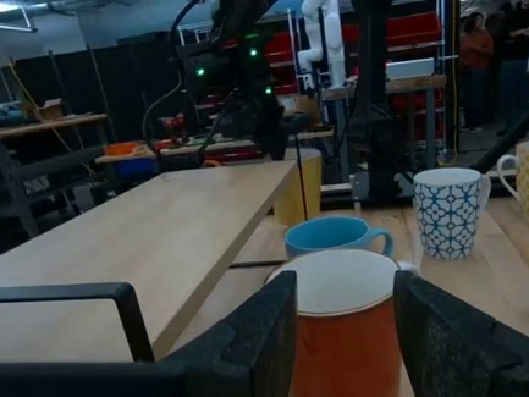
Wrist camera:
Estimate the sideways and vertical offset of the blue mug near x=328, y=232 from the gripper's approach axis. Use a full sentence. In the tool frame, pointing the fingers straight at the blue mug near x=328, y=232 calls for a shift of 2 millimetres to the right and 104 millimetres down.
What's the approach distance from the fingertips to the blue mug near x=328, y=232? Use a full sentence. In the gripper's forward direction, the gap from the tips to the blue mug near x=328, y=232 measures 313 millimetres.
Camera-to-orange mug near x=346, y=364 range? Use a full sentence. The orange mug near x=346, y=364 is at a depth of 233 millimetres.
